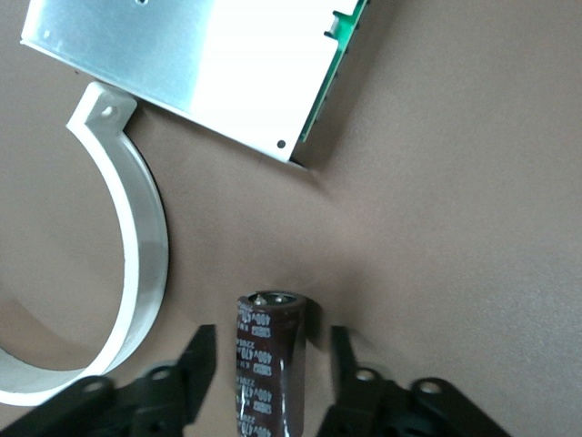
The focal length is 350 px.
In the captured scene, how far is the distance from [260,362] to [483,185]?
0.12 meters

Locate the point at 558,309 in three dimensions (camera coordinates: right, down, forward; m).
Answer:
(0.107, 0.035, 0.141)

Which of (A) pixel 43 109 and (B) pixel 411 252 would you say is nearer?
(B) pixel 411 252

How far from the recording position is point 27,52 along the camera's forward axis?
0.19 m

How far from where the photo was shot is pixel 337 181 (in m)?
0.16

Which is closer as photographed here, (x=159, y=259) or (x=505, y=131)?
(x=505, y=131)

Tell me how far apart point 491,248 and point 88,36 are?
18.4 cm

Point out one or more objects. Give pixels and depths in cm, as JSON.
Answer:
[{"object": "electrolytic capacitor", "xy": [269, 360], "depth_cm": 14.2}]

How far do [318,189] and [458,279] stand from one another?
0.234 ft

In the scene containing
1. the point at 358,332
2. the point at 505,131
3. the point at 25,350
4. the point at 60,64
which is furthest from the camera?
the point at 25,350

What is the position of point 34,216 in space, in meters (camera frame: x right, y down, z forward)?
(-0.148, -0.003, 0.199)

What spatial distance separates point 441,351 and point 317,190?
3.51 inches

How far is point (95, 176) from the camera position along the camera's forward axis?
0.614 feet

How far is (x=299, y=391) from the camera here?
152 millimetres

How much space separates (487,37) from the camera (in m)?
0.14

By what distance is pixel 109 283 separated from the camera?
190mm

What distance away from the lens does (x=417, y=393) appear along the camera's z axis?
0.10 metres

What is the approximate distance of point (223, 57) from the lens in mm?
126
